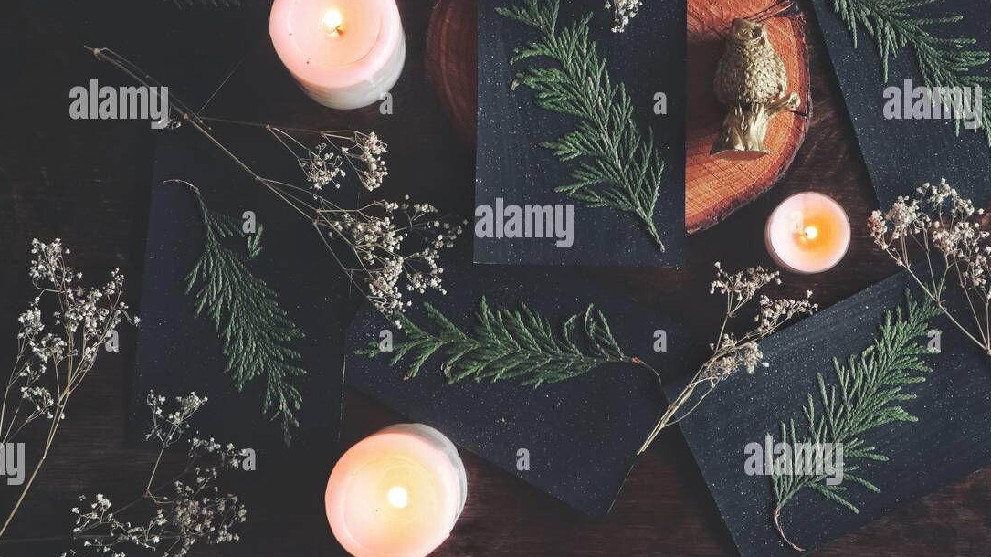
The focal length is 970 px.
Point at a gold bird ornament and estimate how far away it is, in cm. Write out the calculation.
Position in the image: (749, 89)
Endpoints: (743, 158), (757, 14)
Size in the image = √((757 - 743)² + (158 - 14)²) = 145 px
Real size ≈ 6.4 cm
Depth = focal length · real size / size in the image = 970 · 6.4 / 145 = 42.8 cm
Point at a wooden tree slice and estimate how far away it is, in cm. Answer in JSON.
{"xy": [703, 41], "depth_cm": 46.0}
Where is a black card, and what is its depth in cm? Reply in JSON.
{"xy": [911, 447], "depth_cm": 47.1}
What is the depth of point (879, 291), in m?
0.47
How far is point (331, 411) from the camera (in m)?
0.46
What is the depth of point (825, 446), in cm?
46.9
